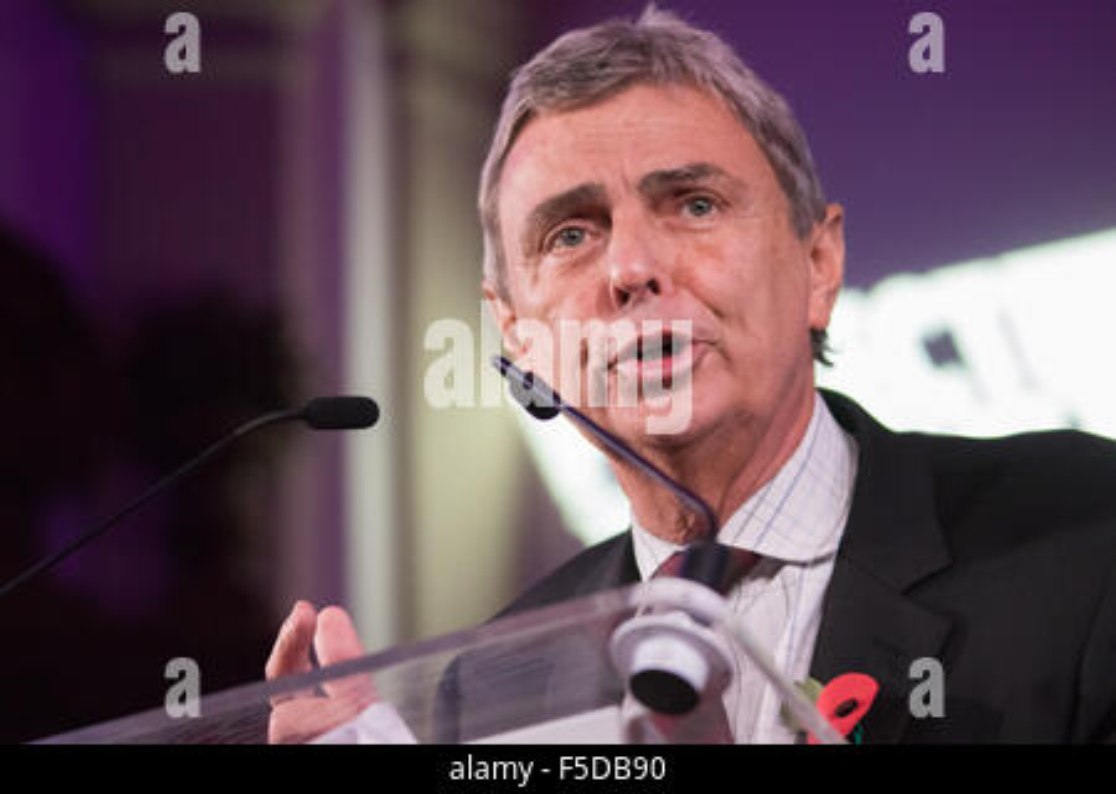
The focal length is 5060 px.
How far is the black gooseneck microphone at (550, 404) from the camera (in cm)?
206.8
